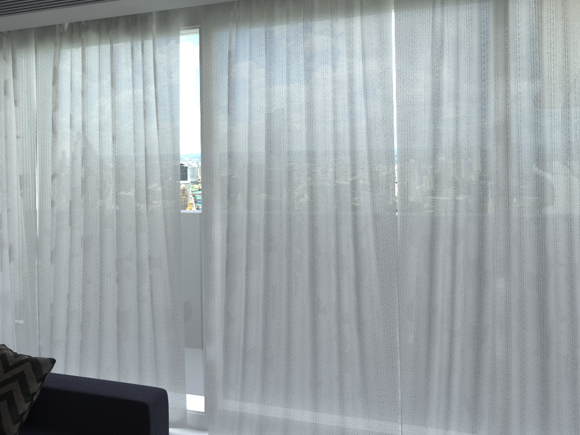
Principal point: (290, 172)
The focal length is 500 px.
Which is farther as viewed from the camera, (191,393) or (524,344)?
(191,393)

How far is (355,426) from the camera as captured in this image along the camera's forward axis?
8.83 ft

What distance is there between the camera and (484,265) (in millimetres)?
2434

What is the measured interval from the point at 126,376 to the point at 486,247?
231 cm

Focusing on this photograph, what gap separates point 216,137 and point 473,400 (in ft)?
6.34

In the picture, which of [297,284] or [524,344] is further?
[297,284]

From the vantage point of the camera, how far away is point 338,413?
106 inches

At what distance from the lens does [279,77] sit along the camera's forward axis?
281 centimetres

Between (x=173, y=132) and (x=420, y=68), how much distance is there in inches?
58.8

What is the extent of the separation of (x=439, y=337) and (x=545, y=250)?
677 millimetres

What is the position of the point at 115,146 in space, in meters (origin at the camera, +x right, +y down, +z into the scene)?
(-1.09, -0.16, 3.14)

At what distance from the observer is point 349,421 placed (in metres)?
2.68

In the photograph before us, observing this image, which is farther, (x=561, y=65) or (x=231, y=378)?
(x=231, y=378)

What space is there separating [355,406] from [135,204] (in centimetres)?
175

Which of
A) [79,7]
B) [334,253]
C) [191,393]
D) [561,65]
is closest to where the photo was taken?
[561,65]

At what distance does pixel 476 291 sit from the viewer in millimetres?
2453

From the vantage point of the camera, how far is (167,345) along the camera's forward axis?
10.2 ft

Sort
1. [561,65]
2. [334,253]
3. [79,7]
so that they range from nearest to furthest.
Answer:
[561,65], [334,253], [79,7]

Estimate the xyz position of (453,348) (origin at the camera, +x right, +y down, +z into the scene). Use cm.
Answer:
(82, 88, 250)

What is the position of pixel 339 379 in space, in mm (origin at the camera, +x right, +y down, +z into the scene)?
(265, 1107, 2676)

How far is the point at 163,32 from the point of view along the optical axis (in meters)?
3.09

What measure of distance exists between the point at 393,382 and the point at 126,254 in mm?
1772

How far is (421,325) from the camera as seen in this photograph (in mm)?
2570
